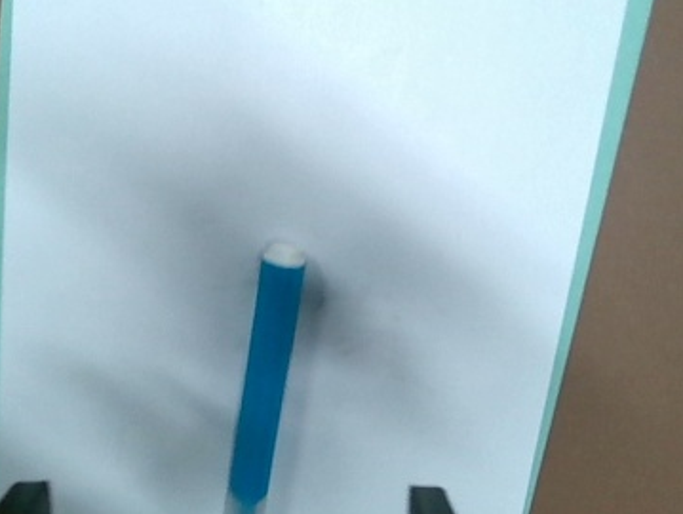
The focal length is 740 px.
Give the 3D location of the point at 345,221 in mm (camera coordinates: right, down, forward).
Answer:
(1, -13, 268)

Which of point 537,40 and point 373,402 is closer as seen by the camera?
point 537,40

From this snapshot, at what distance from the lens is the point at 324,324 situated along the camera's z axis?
27.6 centimetres

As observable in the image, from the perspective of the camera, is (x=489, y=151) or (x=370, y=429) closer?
(x=489, y=151)

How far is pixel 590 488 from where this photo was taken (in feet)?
0.971

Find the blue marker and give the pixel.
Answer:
(269,393)

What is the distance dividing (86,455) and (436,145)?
18.0cm

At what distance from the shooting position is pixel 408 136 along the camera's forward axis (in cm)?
26.2

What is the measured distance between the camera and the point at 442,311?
27.7 cm

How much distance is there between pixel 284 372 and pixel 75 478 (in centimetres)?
9.9

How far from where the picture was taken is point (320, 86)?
0.845 feet

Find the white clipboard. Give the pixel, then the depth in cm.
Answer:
(318,73), 25.7 cm

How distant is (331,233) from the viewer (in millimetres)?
269

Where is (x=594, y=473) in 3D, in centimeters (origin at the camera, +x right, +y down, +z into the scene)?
(9.8, 8.4, 29.5)

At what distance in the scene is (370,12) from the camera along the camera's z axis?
253 millimetres

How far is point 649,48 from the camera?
0.260 m

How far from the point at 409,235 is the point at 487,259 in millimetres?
30

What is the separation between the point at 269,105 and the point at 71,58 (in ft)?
0.237
